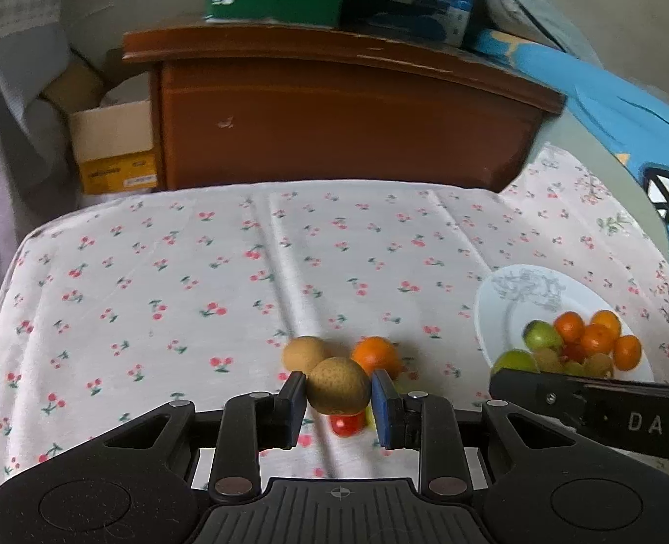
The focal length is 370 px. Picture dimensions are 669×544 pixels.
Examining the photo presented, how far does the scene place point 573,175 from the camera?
375 mm

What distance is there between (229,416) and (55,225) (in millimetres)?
329

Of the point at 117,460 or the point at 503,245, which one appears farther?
the point at 503,245

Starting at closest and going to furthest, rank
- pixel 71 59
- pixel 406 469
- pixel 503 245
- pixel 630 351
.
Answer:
1. pixel 406 469
2. pixel 630 351
3. pixel 503 245
4. pixel 71 59

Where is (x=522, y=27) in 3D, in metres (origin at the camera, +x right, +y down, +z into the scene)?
(0.281, -0.377, 0.411)

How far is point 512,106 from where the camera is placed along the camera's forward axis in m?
0.381

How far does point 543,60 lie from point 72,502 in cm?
60.2

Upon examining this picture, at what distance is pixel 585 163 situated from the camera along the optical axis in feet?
1.181

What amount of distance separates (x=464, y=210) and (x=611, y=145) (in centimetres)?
20.7

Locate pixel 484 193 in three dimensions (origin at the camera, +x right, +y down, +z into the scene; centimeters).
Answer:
(19.4, -10.4, 44.1)

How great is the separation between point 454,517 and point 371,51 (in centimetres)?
34.6

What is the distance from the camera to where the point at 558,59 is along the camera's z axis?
37.3cm

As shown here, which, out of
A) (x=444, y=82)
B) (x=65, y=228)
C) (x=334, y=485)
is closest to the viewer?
(x=334, y=485)

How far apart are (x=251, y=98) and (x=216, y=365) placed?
24.2 centimetres

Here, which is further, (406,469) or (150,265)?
(150,265)

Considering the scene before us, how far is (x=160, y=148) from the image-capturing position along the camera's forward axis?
0.327 metres

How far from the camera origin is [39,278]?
0.775 feet

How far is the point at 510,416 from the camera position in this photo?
84 millimetres

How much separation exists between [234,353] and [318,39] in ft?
0.873

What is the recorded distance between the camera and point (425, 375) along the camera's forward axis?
24.0 cm

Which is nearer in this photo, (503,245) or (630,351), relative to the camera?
(630,351)

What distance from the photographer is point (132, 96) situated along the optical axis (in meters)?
0.499

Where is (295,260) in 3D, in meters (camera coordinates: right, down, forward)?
(-0.032, -0.009, 0.301)
